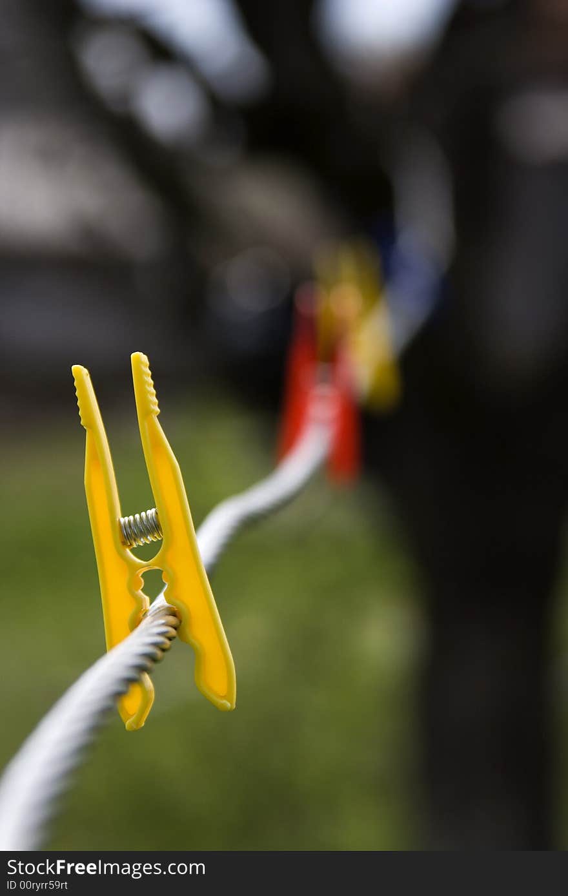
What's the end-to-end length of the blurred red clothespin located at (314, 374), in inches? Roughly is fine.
3 in.
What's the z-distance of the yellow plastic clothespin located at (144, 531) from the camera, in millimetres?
267 mm.
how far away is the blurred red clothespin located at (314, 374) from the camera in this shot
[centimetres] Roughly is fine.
55 cm.
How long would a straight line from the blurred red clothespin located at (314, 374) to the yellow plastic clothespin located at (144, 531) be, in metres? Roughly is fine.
0.29 m.
